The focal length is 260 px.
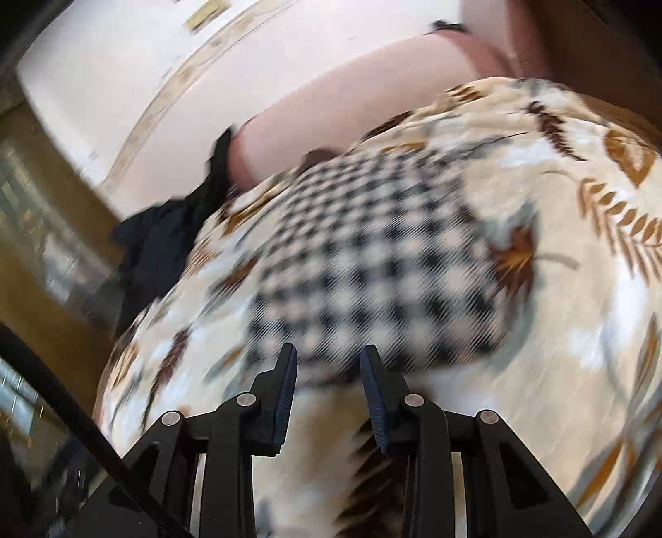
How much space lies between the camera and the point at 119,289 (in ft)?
3.228

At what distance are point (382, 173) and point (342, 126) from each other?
37.3 cm

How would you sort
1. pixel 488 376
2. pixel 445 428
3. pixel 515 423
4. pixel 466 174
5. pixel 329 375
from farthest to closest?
pixel 466 174 > pixel 329 375 > pixel 488 376 > pixel 515 423 > pixel 445 428

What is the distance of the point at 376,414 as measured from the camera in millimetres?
81

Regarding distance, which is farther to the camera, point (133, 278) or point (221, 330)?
point (133, 278)

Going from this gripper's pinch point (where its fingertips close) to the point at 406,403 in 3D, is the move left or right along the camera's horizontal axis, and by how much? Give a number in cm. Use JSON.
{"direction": "right", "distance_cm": 2.5}

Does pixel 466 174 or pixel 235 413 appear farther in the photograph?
pixel 466 174

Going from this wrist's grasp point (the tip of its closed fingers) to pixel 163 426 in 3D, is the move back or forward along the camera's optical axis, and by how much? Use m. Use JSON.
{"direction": "back", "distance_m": 0.071}

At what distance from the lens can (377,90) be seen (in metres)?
0.452

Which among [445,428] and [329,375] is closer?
[445,428]

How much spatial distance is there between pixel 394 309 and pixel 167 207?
75.8 centimetres

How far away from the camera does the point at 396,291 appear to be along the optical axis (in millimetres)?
172

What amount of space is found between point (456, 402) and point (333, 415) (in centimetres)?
8.9

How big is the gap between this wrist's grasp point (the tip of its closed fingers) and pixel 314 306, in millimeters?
80

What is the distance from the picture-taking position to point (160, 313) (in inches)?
19.32

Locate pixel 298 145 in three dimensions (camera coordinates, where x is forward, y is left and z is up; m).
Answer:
(0.573, 0.071, 0.351)

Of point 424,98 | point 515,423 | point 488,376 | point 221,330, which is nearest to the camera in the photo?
point 515,423

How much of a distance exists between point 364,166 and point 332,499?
331 mm

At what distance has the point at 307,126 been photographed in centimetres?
54.0

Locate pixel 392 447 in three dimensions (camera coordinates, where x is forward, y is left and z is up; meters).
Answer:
(0.064, -0.020, -0.049)

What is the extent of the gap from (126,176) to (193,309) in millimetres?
1128

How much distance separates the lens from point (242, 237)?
52.8 cm

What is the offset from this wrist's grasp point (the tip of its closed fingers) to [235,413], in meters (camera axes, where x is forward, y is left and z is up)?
(-0.060, 0.030, -0.004)

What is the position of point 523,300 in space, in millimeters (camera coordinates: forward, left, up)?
(145, -143, -11)

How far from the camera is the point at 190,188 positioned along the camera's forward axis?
0.997m

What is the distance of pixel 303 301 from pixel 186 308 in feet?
1.154

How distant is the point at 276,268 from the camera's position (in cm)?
24.3
